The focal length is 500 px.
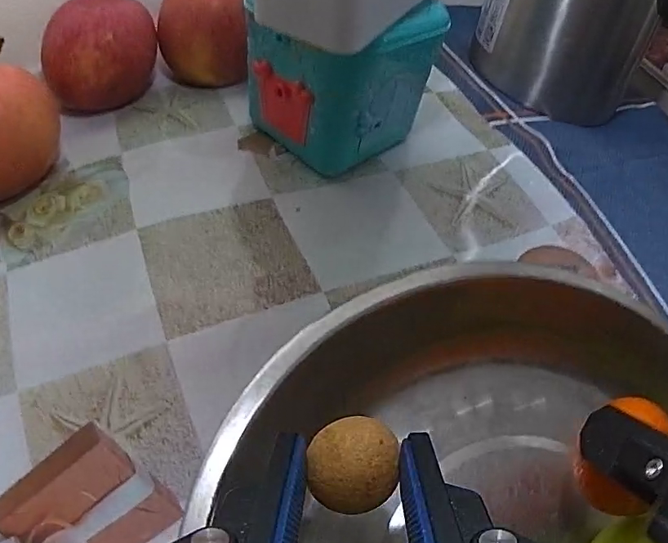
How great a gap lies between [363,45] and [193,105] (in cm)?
14.3

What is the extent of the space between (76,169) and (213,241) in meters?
0.098

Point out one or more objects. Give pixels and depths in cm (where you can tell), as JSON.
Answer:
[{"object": "small round brown fruit", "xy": [353, 464], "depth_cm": 11.4}, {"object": "orange", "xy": [640, 410]}, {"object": "steel bowl", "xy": [257, 392], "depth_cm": 14.9}]

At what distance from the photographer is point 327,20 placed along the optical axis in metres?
0.165

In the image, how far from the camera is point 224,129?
0.888ft

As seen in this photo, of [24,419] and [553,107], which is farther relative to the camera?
[553,107]

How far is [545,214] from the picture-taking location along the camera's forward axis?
25.7 centimetres

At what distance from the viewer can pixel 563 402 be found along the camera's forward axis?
191mm

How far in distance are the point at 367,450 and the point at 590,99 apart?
0.312 meters

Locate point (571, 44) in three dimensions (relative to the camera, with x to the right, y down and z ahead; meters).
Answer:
(0.157, -0.156, 0.287)

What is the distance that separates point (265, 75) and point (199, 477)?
18.3cm

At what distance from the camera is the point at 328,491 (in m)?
0.115

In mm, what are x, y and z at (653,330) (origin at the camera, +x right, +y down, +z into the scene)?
(136, 23, 181)

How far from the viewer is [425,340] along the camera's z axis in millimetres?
187

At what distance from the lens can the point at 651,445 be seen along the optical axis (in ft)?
0.342

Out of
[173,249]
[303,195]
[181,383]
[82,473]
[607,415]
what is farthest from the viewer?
[303,195]

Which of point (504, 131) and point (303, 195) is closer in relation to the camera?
point (303, 195)

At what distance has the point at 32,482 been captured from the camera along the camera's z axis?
5.84 inches
